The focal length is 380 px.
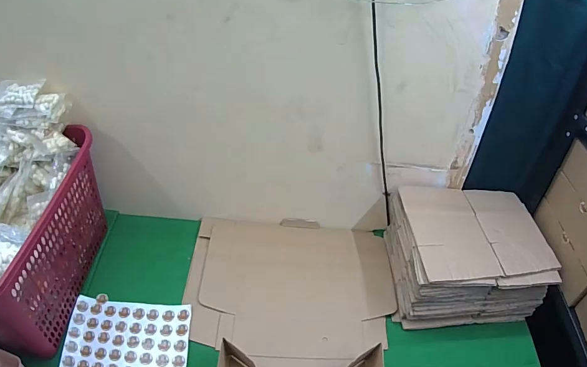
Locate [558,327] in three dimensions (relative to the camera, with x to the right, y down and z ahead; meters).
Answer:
(0.666, 0.351, 0.741)

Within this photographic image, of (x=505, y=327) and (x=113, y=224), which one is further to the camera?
(x=113, y=224)

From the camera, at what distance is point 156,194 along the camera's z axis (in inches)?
40.18

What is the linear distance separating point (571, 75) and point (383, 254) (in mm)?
683

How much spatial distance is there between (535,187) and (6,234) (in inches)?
50.53

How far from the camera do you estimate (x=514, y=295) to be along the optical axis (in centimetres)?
80.8

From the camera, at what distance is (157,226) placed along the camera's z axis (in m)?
1.027

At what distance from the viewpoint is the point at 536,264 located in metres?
0.769

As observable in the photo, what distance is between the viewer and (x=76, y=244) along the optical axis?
2.618 ft

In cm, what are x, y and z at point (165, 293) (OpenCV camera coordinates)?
(-31.9, 26.9, 88.3)

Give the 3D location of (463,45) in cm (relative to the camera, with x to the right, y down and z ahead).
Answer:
(36.1, -30.0, 72.5)

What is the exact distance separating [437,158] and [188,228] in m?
0.694

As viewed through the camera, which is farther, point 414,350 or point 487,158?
point 487,158

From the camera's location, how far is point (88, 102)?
0.840 meters

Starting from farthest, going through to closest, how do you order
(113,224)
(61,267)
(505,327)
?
(113,224), (505,327), (61,267)

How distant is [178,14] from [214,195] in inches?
19.23

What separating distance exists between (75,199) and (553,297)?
3.922 ft

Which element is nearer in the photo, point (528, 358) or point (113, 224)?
point (528, 358)

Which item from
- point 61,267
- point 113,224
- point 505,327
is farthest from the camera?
point 113,224

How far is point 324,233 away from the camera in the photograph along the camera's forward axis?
1.071 metres

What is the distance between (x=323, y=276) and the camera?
938mm

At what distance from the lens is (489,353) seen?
2.501 feet

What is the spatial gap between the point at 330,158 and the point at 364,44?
0.303 m
